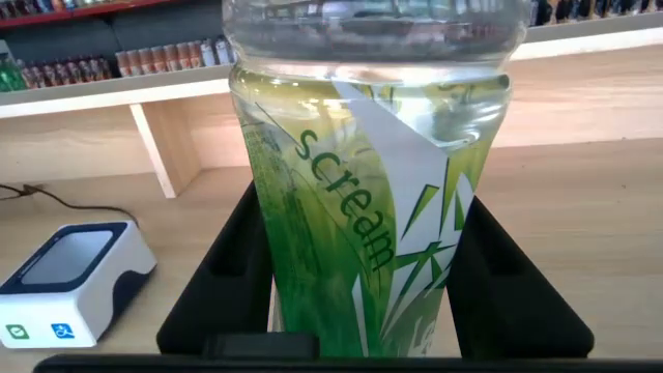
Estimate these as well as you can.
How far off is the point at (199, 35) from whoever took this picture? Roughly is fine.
About 2114 millimetres.
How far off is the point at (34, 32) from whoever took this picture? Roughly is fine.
2165 millimetres from the camera.
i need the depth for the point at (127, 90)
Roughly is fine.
Its depth is about 477 millimetres.
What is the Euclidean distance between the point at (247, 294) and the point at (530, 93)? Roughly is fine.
Somewhere around 563 millimetres.
